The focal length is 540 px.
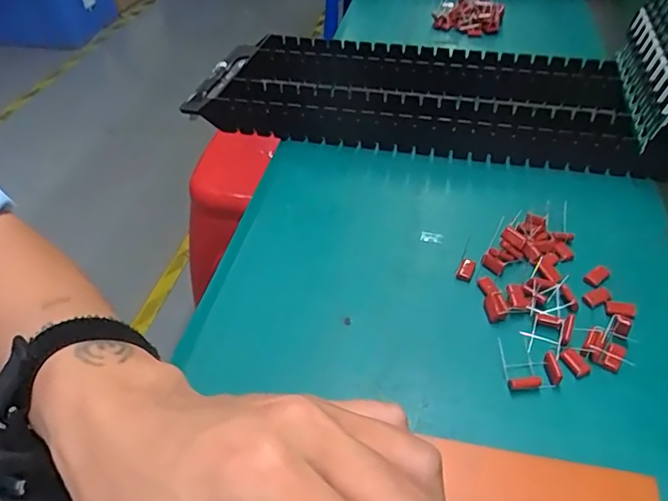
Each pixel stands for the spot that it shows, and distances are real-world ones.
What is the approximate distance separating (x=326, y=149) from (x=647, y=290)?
26.3 cm

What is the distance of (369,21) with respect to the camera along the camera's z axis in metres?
0.742

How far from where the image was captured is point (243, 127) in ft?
1.523

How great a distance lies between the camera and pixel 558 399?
27.3cm

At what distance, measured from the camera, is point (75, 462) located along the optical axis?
0.199 metres

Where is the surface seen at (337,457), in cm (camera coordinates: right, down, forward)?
(0.1, 6.6, 17.2)

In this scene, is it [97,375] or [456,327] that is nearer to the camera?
[97,375]

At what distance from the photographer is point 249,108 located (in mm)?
448

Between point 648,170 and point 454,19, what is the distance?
31.9 cm

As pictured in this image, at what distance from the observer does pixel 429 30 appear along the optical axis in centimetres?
63.8

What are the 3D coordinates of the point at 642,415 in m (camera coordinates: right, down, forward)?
(0.155, 0.083, 0.260)

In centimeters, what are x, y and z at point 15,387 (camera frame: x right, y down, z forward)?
(-13.5, 5.8, 23.7)

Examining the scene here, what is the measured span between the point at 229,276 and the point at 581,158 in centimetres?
27.8

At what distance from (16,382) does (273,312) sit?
0.137 meters

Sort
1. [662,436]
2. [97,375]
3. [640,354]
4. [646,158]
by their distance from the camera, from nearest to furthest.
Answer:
[97,375]
[662,436]
[640,354]
[646,158]

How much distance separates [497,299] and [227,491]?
8.06 inches

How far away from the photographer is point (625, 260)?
1.088ft

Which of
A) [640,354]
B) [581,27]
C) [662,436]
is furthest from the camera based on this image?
[581,27]

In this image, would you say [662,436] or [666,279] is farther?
[666,279]

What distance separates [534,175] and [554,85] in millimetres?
112

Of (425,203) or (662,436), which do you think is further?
(425,203)

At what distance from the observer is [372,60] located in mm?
499

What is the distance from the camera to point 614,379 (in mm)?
276
